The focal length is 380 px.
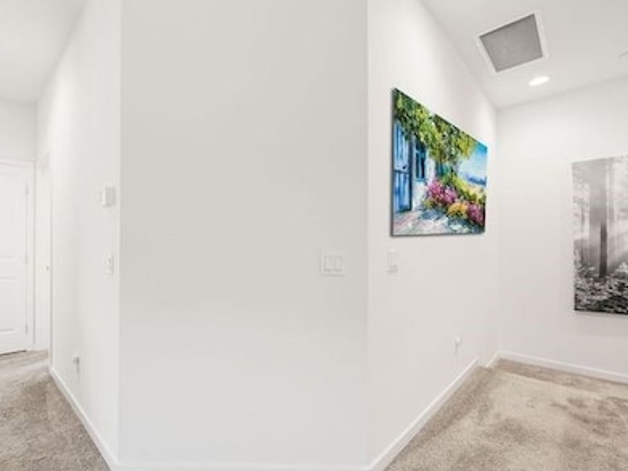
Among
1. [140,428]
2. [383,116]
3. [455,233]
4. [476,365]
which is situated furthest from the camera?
[476,365]

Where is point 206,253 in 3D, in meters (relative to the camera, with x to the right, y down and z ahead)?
(-0.55, 0.09, 1.82)

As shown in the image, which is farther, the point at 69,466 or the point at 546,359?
the point at 546,359

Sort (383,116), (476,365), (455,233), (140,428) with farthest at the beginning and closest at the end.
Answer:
(476,365) > (455,233) > (383,116) > (140,428)

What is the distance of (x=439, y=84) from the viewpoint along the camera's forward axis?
289 cm

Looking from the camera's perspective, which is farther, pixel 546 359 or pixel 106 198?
pixel 546 359

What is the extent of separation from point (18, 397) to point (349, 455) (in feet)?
8.34

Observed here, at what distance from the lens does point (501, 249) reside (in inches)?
174

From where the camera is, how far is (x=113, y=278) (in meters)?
1.87

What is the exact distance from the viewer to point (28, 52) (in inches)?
112

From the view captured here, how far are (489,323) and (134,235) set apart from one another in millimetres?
3588

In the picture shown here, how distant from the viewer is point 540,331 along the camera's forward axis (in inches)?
165

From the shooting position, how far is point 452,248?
10.2 ft

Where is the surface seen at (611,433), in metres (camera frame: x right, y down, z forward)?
(1.83, 1.26, 2.67)

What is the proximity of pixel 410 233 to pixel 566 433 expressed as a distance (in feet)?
5.34

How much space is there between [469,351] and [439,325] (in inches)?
33.8

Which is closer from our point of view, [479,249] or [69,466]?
[69,466]

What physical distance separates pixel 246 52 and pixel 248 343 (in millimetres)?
1438

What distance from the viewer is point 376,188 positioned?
2.05 meters

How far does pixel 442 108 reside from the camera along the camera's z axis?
295 centimetres

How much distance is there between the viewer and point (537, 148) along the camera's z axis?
4.28 m

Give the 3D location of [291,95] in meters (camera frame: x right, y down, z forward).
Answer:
(-0.13, -0.69, 1.90)

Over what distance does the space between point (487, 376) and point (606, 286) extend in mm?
1392
